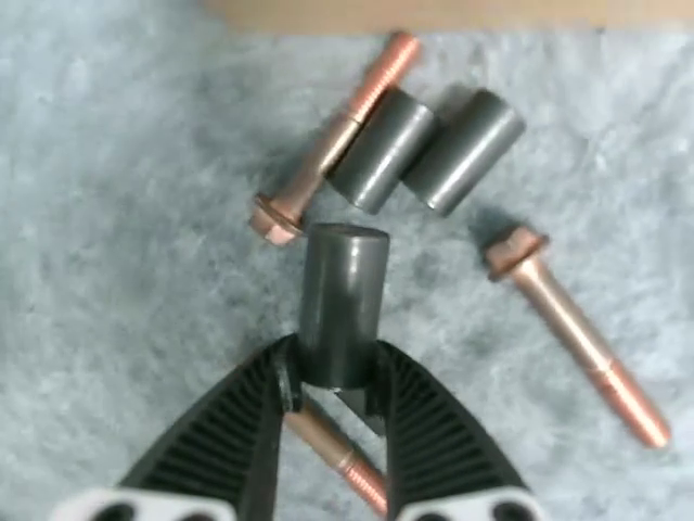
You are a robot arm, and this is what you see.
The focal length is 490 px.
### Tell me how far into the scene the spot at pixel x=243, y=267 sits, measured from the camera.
Somewhere near 16.9 cm.

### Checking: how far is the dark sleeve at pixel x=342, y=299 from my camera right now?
About 11.6 cm from the camera.

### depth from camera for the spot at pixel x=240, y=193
I'd say 16.8 cm.

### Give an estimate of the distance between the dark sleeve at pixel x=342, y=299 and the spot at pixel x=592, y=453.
My estimate is 9.2 cm.

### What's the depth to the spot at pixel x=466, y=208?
It's 14.9 cm away.

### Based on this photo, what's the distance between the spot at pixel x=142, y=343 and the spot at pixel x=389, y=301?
Estimated: 9.4 cm.

